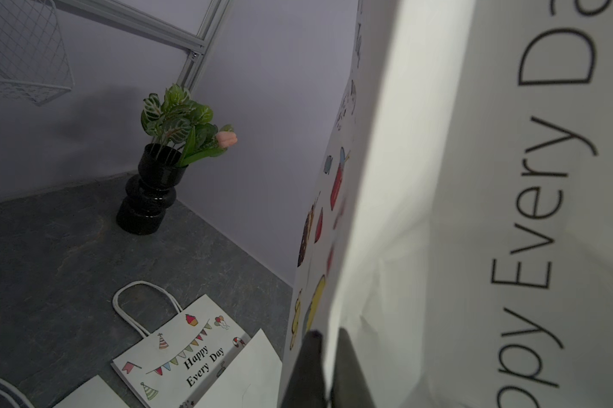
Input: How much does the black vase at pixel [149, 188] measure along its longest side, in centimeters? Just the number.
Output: 19.7
